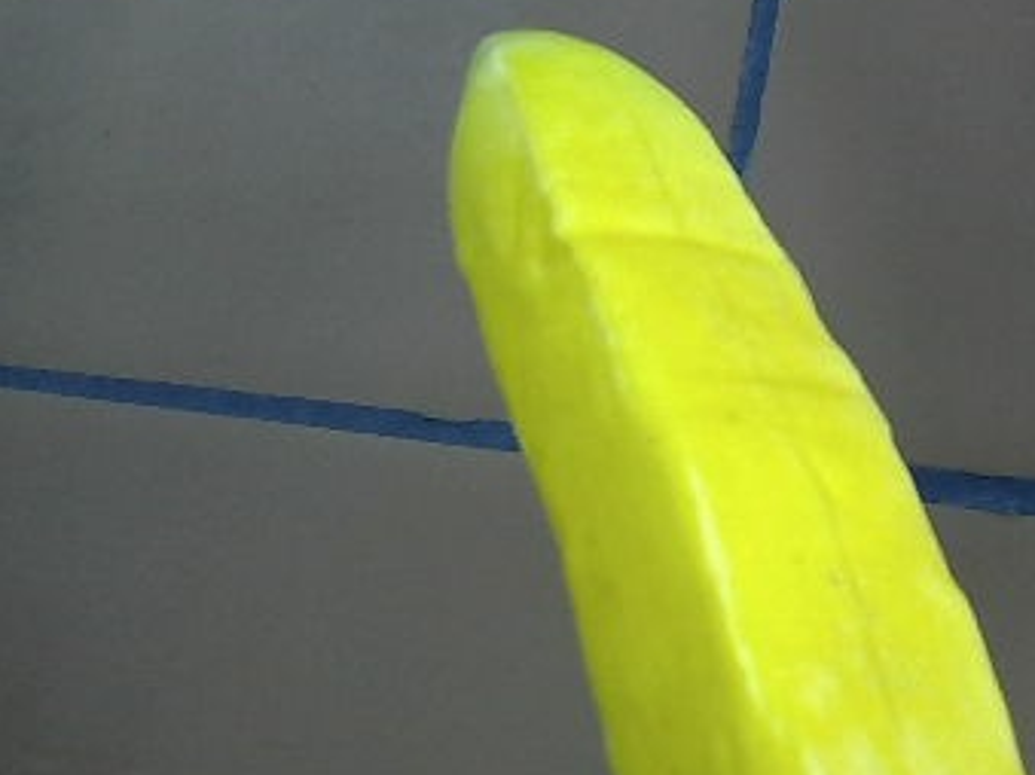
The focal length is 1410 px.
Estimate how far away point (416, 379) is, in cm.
48.9
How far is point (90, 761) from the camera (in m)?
0.528
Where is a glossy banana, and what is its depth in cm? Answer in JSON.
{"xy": [804, 721], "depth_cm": 12.0}
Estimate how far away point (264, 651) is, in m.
0.497
